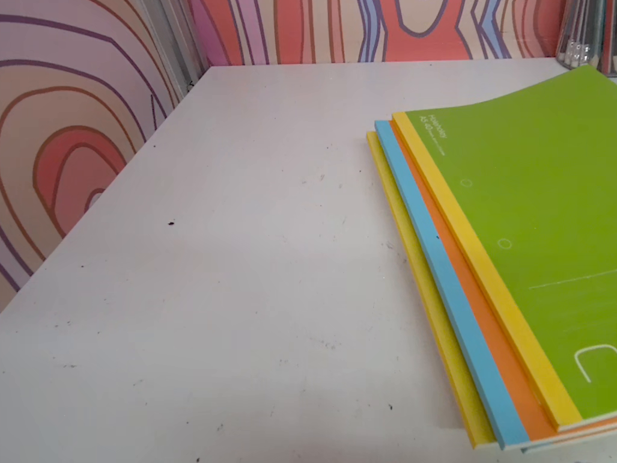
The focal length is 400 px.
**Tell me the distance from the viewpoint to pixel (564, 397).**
13.2 centimetres

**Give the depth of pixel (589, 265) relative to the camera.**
16.9 centimetres

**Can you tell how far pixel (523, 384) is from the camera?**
14.1 centimetres

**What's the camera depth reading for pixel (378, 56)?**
46.4 centimetres

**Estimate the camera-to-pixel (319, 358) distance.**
19.8 centimetres

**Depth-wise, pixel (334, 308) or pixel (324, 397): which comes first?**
Pixel (324, 397)

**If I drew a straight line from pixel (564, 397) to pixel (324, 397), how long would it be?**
10.1 centimetres

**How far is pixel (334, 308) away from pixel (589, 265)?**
12.7 centimetres

